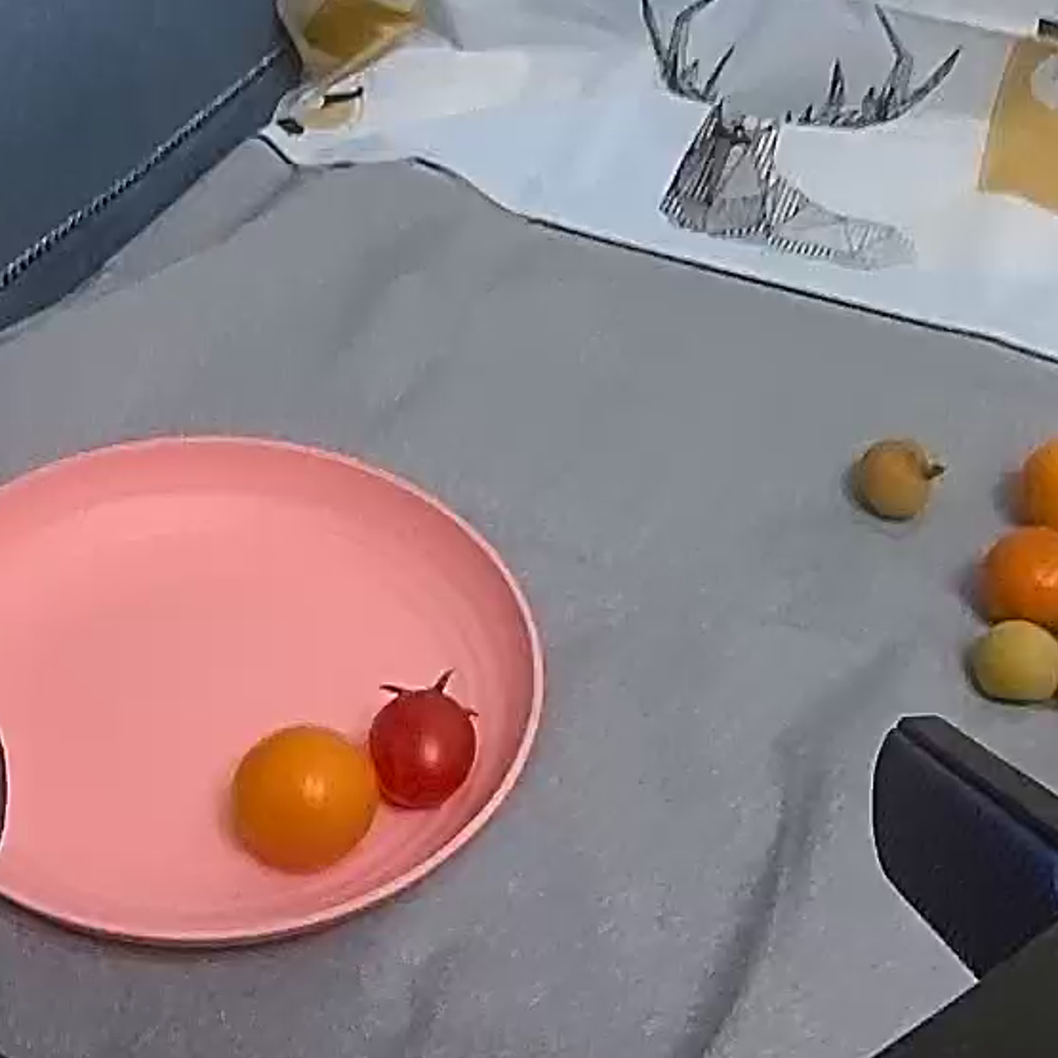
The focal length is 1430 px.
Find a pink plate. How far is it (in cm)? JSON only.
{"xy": [153, 605], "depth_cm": 44.3}
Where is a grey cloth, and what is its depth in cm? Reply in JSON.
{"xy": [671, 914], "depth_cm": 36.4}
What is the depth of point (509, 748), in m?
0.38
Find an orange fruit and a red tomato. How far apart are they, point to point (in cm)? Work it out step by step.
Orange fruit: pixel (302, 784), depth ≈ 36.0 cm
Red tomato: pixel (418, 732), depth ≈ 38.4 cm
Offset in the image plane ≈ 3.1 cm
Depth offset = 38.4 − 36.0 = 2.4 cm
Total distance = √(offset in the image plane² + depth offset²) = √(3.1² + 2.4²) = 3.9 cm
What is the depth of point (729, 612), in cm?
46.5
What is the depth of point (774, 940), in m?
0.35
